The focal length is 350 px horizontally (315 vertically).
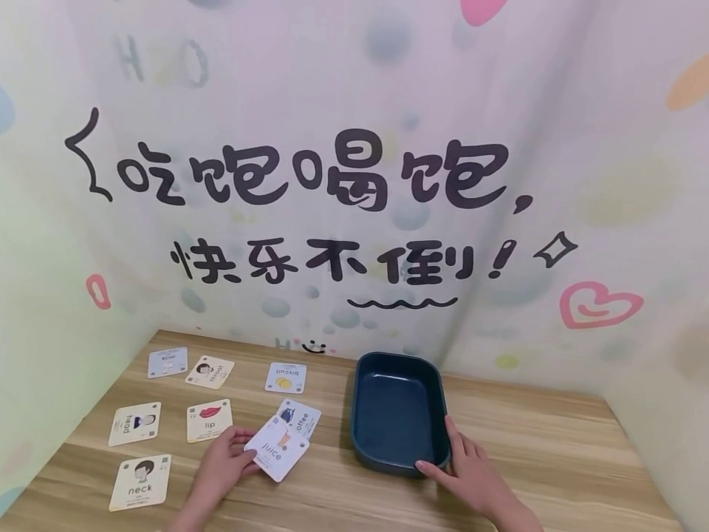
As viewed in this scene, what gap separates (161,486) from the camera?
52.8 cm

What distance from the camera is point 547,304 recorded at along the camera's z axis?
690 mm

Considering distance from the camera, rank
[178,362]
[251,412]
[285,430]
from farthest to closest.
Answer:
1. [178,362]
2. [251,412]
3. [285,430]

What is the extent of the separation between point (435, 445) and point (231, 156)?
2.077 ft

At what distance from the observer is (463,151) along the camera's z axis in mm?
496

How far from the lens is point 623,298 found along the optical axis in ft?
2.17

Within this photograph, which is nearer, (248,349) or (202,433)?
(202,433)

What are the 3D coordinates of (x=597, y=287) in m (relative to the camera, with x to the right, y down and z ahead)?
(0.418, 0.040, 0.661)

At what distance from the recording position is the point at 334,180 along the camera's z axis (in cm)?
54.4

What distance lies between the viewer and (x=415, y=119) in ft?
1.55

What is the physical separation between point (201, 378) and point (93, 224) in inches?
15.58

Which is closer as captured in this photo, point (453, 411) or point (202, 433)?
point (202, 433)

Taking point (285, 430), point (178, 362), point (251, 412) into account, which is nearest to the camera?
point (285, 430)

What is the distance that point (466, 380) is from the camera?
83.4cm

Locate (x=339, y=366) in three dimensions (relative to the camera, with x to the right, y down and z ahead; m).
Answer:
(-0.035, 0.251, 0.796)

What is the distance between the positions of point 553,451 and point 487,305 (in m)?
0.32

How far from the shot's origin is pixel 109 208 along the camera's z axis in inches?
21.05

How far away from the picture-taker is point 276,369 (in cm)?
75.6

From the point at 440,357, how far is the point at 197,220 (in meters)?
0.58

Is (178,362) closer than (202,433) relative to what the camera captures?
No

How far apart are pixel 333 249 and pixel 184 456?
468 mm

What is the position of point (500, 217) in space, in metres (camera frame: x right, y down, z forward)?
(0.219, -0.080, 0.561)

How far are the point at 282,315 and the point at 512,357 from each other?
48.7 cm
